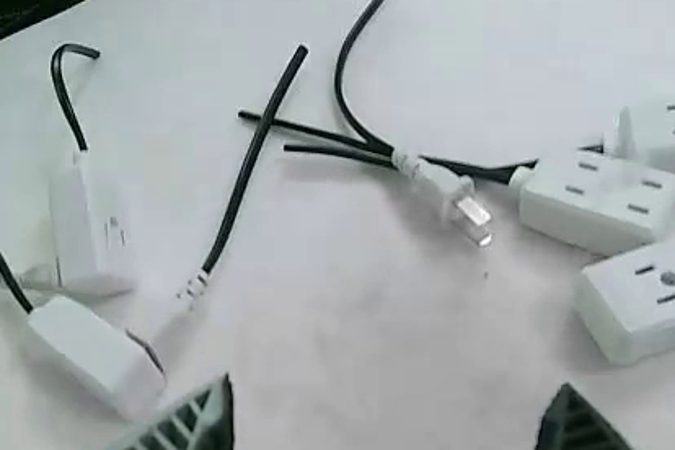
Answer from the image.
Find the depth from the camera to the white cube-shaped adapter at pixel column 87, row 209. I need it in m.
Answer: 0.290 metres
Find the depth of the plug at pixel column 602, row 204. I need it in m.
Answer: 0.252 metres
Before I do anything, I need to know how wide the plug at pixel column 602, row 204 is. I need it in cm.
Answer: 3.3 centimetres
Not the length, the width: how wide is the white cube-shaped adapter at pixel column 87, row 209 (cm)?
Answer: 3.0 centimetres
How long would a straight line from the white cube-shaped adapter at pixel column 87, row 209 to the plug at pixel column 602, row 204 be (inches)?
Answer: 7.5 inches
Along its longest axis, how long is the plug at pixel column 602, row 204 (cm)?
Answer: 5.5 centimetres
